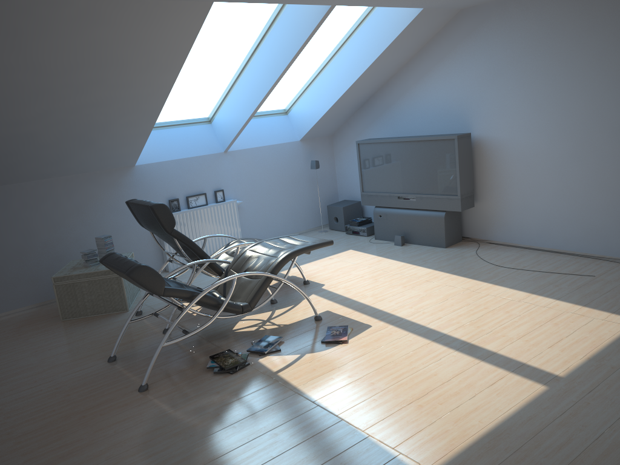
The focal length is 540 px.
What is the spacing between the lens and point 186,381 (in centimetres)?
416

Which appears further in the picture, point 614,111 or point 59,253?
point 59,253

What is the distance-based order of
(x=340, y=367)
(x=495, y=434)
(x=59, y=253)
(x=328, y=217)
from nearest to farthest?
(x=495, y=434), (x=340, y=367), (x=59, y=253), (x=328, y=217)

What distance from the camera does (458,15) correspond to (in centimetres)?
663

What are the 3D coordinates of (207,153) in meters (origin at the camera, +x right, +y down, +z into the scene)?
(-1.46, -1.13, 7.70)

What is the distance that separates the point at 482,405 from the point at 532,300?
1.90 metres

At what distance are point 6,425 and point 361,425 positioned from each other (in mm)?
2535

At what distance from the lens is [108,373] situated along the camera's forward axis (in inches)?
176

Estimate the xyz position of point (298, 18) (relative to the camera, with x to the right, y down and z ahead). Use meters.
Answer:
(-0.12, -2.33, 5.84)

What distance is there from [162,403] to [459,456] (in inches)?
82.9

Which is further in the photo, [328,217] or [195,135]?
[328,217]

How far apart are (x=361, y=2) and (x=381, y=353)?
11.4 feet

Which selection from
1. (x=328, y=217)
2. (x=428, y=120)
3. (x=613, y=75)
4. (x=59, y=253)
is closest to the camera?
(x=613, y=75)

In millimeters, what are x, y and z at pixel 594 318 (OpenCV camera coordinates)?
(2353, 709, 4444)

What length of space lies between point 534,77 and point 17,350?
20.2 ft

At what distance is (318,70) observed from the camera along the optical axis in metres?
7.86

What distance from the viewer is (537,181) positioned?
6293mm

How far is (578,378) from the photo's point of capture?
11.7 feet

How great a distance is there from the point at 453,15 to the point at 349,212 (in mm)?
3277

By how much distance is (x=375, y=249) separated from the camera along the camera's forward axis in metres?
7.34

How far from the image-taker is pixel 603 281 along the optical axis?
17.2 ft

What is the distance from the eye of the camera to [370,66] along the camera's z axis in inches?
280

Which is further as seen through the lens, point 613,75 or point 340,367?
point 613,75
